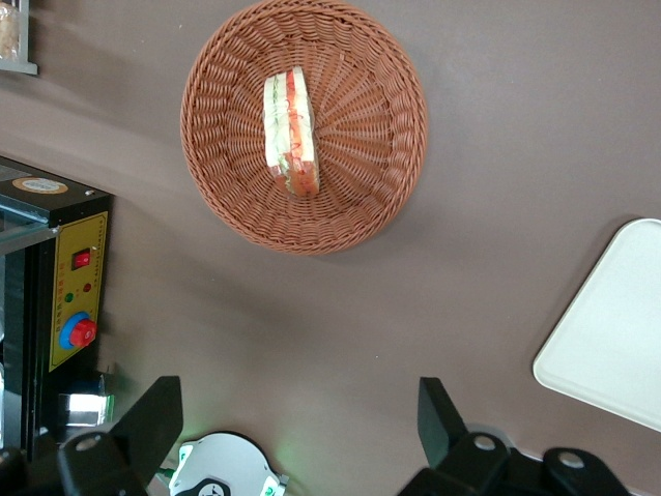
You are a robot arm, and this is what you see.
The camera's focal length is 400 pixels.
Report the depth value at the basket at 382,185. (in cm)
I'd estimate 51cm.
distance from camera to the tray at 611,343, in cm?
Somewhere near 54cm.
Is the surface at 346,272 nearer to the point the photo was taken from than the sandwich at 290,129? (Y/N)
N
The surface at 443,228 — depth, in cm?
That's 53cm.
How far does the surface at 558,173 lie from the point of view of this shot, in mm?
Maybe 489mm.
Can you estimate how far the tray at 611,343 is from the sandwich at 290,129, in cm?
About 51cm apart.
